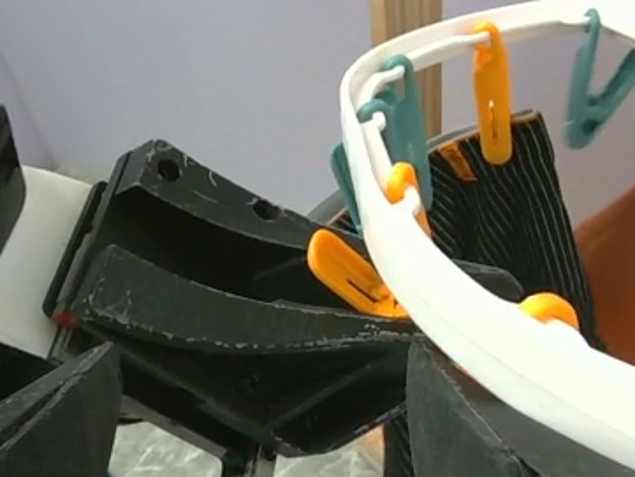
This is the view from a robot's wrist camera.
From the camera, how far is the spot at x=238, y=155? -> ~820 mm
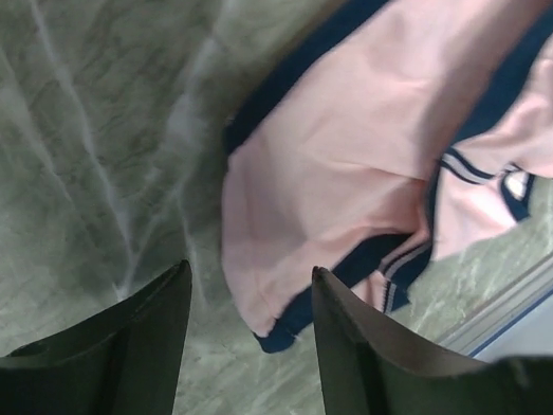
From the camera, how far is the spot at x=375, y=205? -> ~178 mm
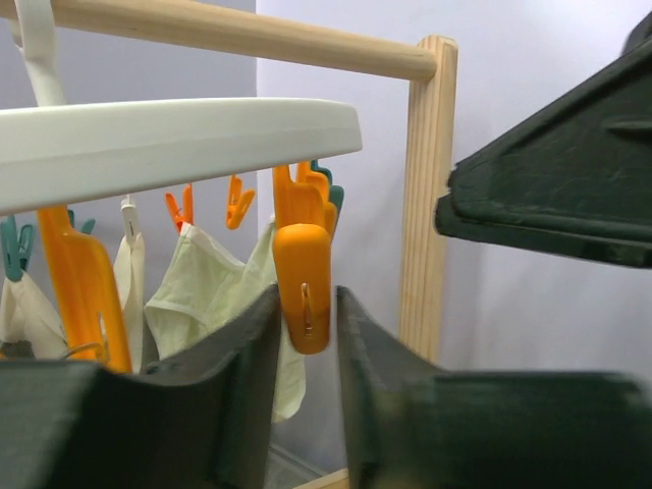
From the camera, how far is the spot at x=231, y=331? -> ~99 mm
